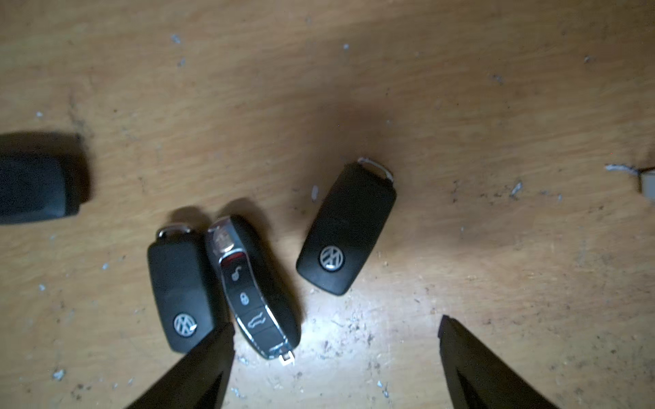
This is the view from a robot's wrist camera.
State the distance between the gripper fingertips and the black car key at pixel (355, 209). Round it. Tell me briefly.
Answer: Looks like 2 in.
